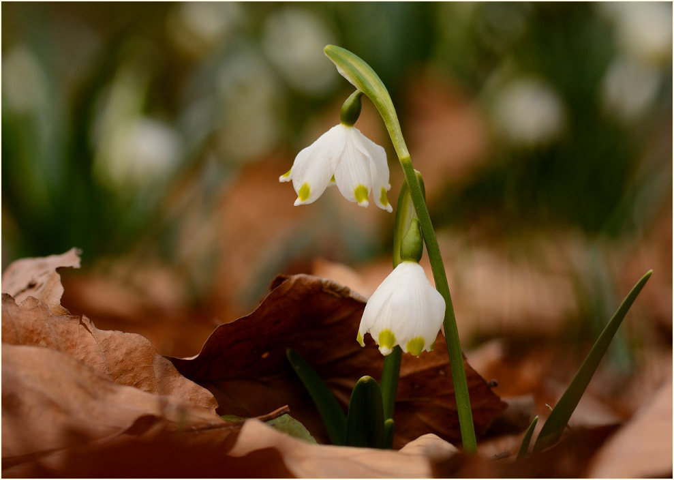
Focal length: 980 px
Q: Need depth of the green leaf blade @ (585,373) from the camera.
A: 223 mm
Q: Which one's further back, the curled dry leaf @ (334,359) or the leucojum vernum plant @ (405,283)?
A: the curled dry leaf
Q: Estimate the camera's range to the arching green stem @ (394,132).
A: 235 mm
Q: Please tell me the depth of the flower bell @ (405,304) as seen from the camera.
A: 222 mm
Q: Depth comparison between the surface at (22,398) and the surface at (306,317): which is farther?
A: the surface at (306,317)
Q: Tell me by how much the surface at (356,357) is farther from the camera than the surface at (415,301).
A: 46 mm
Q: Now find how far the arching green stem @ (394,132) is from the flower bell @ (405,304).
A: 42 mm
